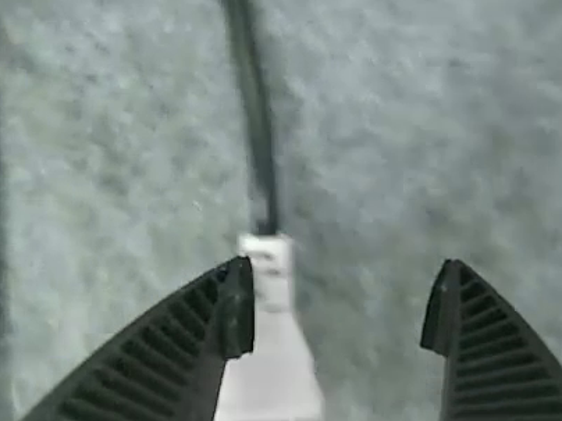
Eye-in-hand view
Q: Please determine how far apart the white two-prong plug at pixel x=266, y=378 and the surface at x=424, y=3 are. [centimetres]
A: About 9.4 cm.
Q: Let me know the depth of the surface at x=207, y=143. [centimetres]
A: Close to 13.9 cm.
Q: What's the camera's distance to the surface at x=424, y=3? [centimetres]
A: I'd estimate 14.2 cm.
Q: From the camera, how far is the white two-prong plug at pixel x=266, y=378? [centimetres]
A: It's 14.8 cm away.
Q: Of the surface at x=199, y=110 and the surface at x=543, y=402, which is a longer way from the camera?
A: I'd go with the surface at x=199, y=110.
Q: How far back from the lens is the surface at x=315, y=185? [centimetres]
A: That's 14.4 cm.
